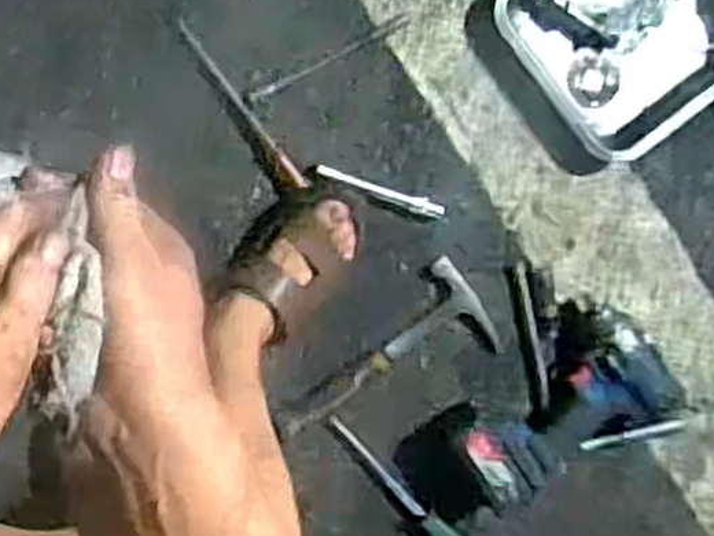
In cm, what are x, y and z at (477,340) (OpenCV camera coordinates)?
(13.3, 7.8, 117.3)

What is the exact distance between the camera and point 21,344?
1.278ft

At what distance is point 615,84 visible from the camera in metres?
1.130

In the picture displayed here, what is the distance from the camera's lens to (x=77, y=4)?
3.474 ft

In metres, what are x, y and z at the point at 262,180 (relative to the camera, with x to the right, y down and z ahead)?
(-0.107, -0.098, 1.106)

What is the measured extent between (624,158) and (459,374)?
306mm

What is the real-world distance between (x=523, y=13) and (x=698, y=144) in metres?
0.261

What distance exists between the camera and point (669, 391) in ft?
3.868

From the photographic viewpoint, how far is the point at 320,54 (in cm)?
109.2

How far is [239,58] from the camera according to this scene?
1.087 m

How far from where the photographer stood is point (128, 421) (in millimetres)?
416

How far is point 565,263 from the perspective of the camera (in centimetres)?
116.3

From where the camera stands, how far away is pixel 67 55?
1.069 meters

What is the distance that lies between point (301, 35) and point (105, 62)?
0.224m

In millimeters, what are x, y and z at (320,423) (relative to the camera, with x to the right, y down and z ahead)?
(-45, 175, 1167)
